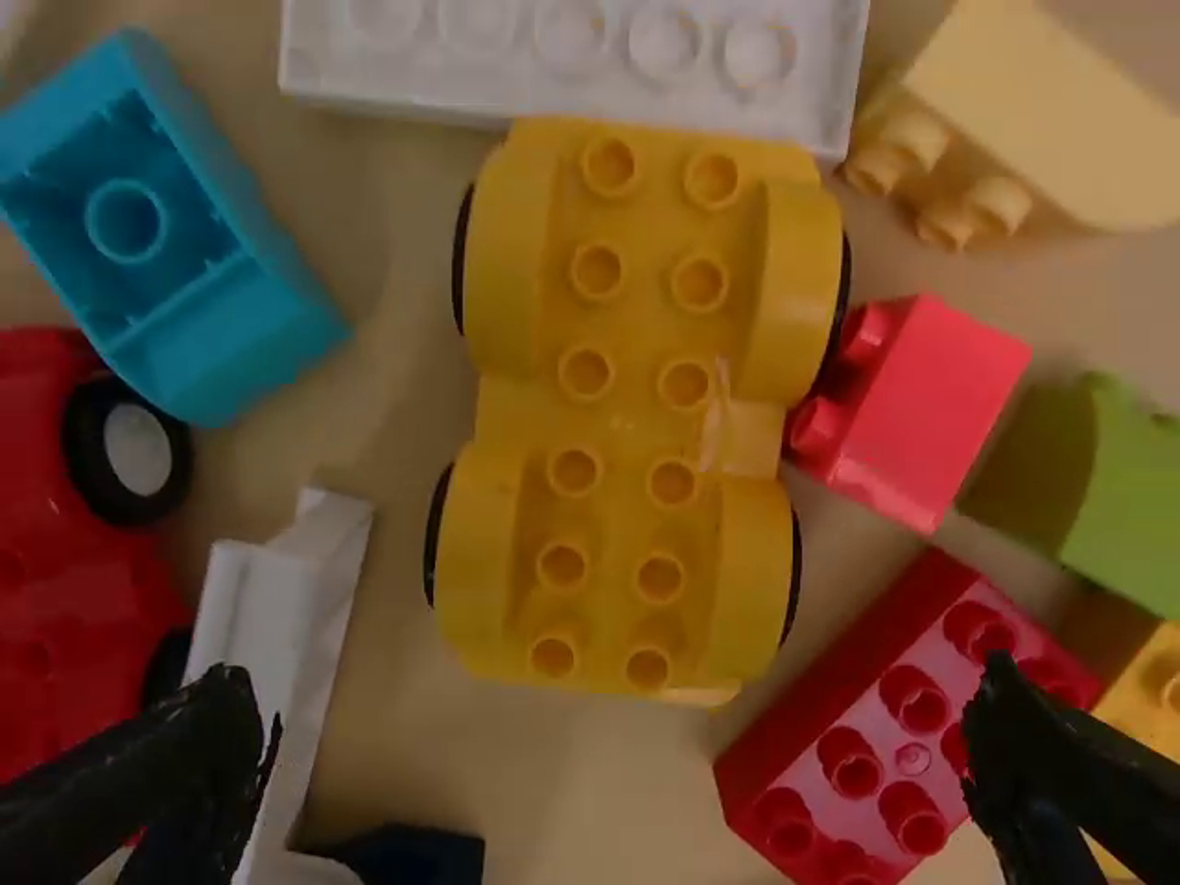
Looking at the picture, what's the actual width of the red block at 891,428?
Approximately 0.027m.
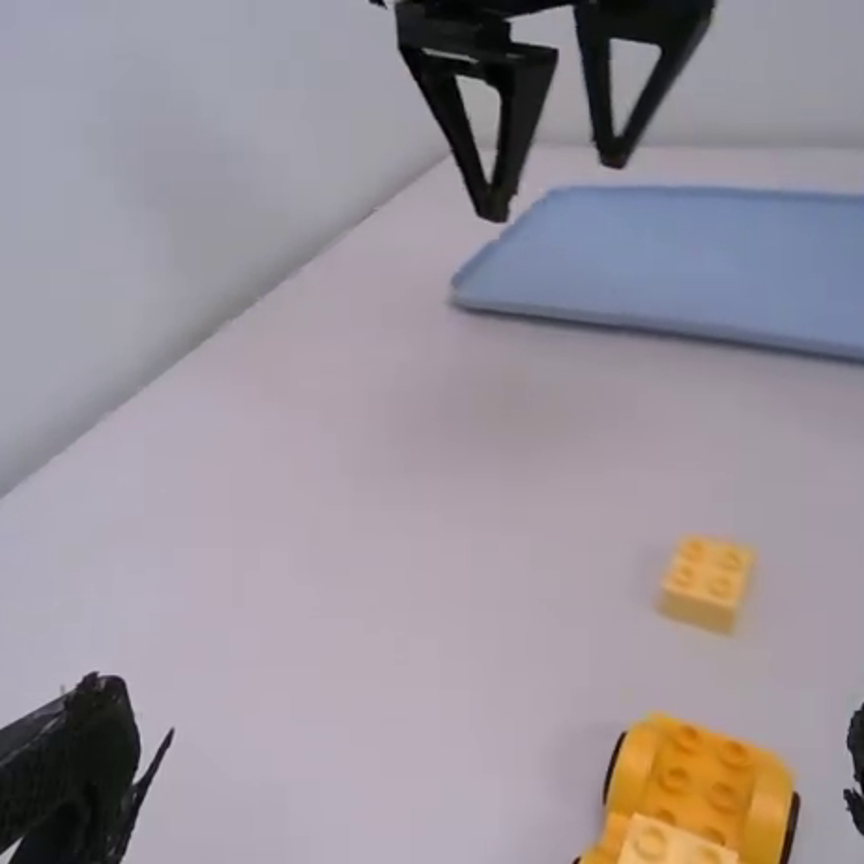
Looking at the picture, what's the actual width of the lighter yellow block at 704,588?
Approximately 0.033m.
